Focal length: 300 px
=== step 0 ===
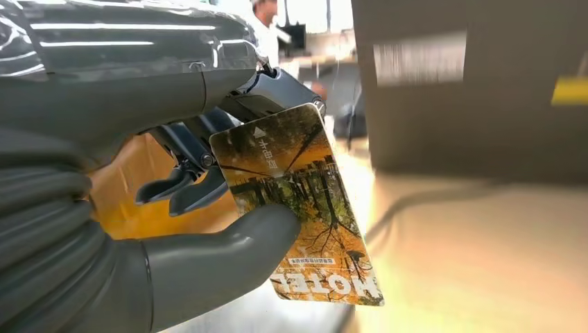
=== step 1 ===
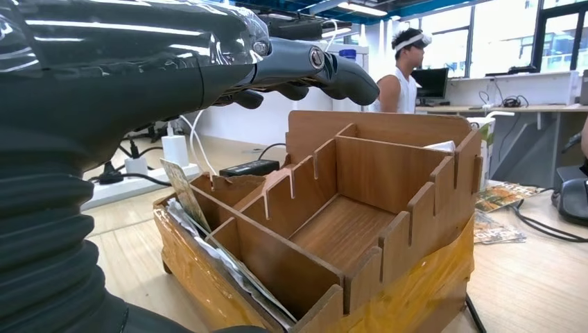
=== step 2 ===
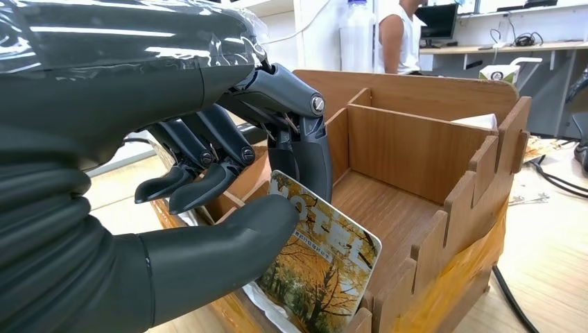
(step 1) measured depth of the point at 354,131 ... 0.245 m
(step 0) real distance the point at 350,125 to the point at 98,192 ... 0.336 m
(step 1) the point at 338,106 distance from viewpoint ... 0.523 m
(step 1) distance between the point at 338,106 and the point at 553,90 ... 1.864 m
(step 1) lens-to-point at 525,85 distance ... 1.787 m
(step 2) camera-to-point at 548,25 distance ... 1.635 m
